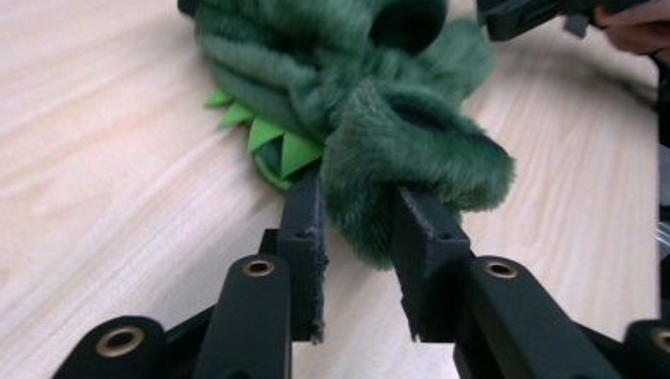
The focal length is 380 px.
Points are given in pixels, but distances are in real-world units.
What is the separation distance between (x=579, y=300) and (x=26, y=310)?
0.752 feet

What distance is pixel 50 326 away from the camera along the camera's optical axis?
0.12 meters

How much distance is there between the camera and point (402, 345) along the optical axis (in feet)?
0.48

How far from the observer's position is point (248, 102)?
0.18 meters

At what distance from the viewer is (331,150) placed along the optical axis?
11.7 centimetres

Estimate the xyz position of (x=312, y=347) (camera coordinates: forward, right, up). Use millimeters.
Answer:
(139, -8, -59)

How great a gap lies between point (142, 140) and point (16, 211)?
55 mm

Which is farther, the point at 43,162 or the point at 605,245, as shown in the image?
the point at 605,245

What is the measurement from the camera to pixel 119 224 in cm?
14.5

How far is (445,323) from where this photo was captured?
0.08 meters

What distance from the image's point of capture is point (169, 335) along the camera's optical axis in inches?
2.56

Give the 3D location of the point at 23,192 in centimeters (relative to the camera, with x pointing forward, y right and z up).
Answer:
(14.2, -12.3, -0.1)

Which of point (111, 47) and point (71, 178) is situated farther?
point (111, 47)

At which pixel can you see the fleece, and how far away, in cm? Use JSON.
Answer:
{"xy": [372, 178], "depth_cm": 10.3}

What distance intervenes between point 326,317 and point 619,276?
159 millimetres

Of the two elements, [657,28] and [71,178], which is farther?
[657,28]

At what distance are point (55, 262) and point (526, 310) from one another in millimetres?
150

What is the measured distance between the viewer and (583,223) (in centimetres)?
21.2
